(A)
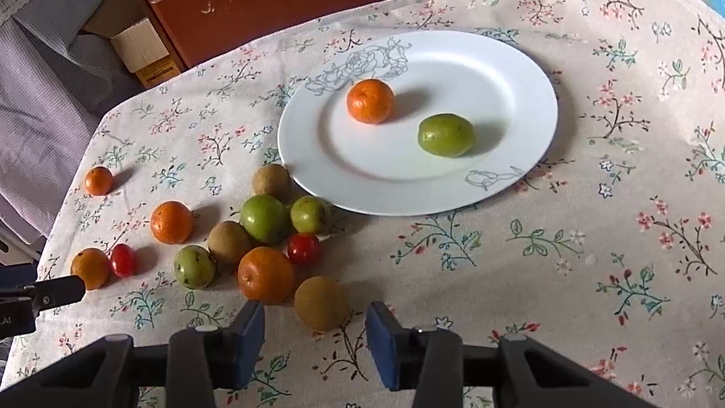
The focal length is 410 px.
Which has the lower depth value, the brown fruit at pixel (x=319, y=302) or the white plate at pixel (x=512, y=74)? the brown fruit
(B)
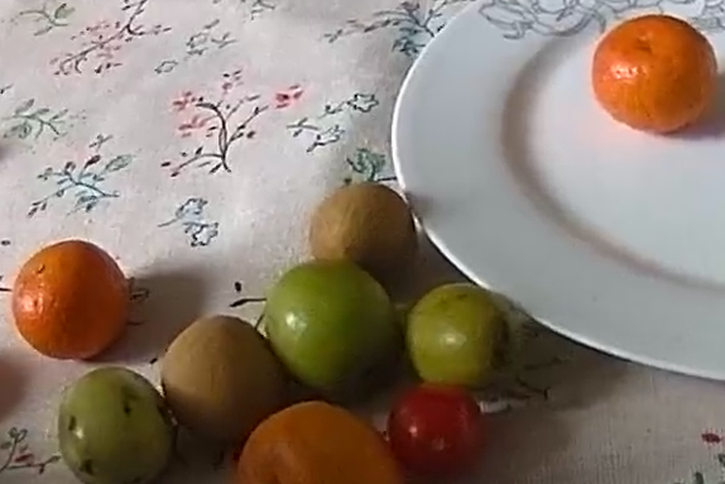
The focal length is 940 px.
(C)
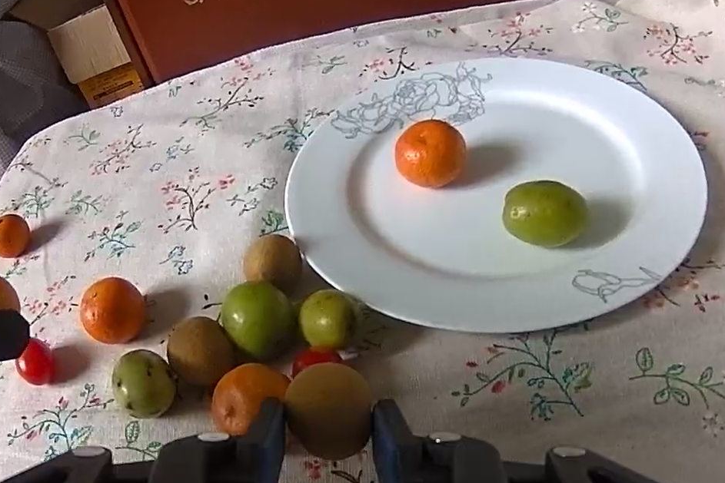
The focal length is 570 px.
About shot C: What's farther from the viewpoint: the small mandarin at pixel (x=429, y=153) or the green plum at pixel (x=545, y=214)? the small mandarin
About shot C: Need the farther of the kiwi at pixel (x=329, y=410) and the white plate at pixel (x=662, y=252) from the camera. the white plate
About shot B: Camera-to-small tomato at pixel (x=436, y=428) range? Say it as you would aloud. eighteen centimetres
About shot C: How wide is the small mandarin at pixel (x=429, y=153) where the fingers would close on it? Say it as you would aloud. three centimetres
